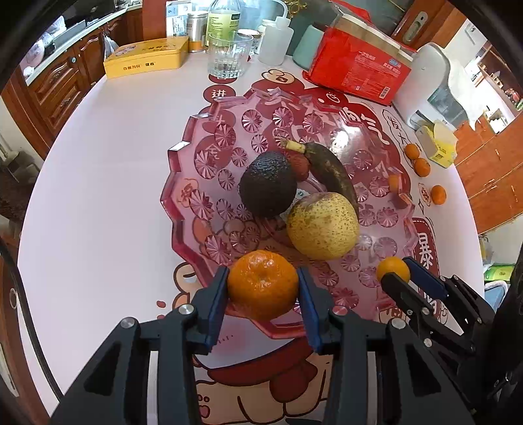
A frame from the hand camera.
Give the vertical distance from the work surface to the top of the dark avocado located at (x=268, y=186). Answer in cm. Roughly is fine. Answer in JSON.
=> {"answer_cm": 6}
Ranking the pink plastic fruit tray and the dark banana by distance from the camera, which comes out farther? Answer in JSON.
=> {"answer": "dark banana"}
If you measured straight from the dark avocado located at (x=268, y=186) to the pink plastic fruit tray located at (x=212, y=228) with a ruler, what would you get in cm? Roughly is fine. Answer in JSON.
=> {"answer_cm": 6}
